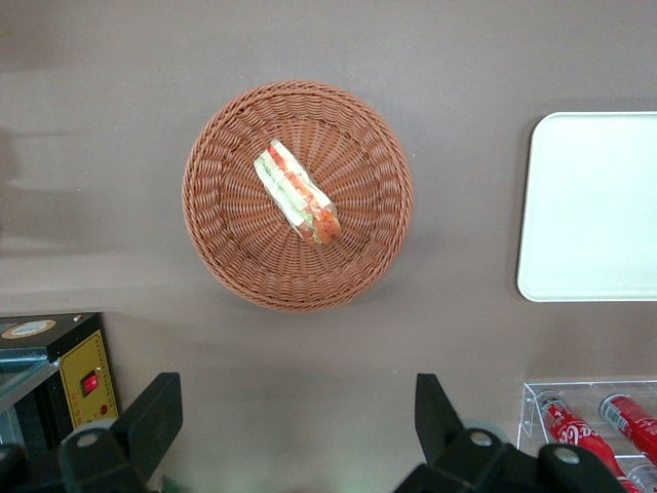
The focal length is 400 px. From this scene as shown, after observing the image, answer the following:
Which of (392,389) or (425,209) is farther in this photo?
(392,389)

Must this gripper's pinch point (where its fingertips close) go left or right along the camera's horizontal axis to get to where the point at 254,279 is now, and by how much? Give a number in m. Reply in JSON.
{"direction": "left", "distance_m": 0.095}

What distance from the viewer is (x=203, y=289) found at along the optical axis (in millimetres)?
591

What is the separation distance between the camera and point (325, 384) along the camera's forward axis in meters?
0.62

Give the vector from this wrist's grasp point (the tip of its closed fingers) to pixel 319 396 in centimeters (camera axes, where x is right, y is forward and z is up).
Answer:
(-0.6, 46.7, -17.7)

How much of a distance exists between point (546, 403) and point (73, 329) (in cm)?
68.8

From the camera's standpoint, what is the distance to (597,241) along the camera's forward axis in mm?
568

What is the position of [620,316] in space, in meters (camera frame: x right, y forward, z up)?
(0.436, 0.596, -0.098)

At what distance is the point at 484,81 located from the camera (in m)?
0.52

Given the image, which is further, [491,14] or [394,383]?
[394,383]

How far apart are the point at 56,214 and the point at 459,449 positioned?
0.64m

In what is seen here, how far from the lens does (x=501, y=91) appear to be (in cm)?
52.6

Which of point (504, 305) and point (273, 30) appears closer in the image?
point (273, 30)

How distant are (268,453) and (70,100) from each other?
1.978 ft

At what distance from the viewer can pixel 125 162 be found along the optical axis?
0.55m

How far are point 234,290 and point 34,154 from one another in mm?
339

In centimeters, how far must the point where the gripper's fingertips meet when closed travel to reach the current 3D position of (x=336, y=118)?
41.4

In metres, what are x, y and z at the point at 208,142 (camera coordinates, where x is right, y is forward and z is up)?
(-0.152, 0.492, 0.136)

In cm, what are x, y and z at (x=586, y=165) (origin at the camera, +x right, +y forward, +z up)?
(35.1, 54.4, 11.8)

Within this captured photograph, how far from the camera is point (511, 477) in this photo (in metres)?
0.10

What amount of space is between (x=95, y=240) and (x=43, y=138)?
0.502 ft

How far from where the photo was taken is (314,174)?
0.54m

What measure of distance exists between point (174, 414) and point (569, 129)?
0.59 m

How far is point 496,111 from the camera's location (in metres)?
0.53

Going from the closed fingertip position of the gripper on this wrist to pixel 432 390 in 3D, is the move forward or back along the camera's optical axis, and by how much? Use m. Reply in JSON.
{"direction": "back", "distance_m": 0.034}
